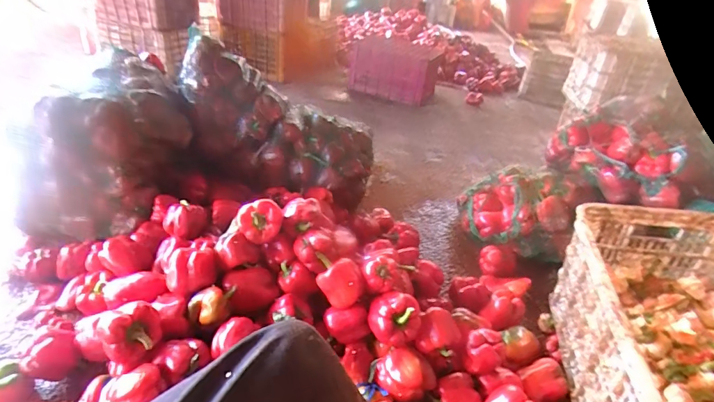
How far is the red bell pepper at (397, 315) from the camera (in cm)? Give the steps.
Opposite edges: (394, 291), (394, 346)
Physical size ≈ 11.2 cm
Size in pixels = 346 - 291 = 55 px
Focal length ≈ 400 px
Depth = focal length · physical size / size in pixels = 400 · 11.2 / 55 = 81.5 cm
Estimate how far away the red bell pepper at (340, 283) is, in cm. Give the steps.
Opposite edges: (331, 263), (356, 302)
Physical size ≈ 9.8 cm
Size in pixels = √((356 - 331)² + (302 - 263)²) = 46 px
Depth = focal length · physical size / size in pixels = 400 · 9.8 / 46 = 85.2 cm
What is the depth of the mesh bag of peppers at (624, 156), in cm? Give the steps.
Opposite edges: (547, 144), (680, 181)
Physical size ≈ 42.3 cm
Size in pixels = √((680 - 547)² + (181 - 144)²) = 138 px
Depth = focal length · physical size / size in pixels = 400 · 42.3 / 138 = 122.6 cm
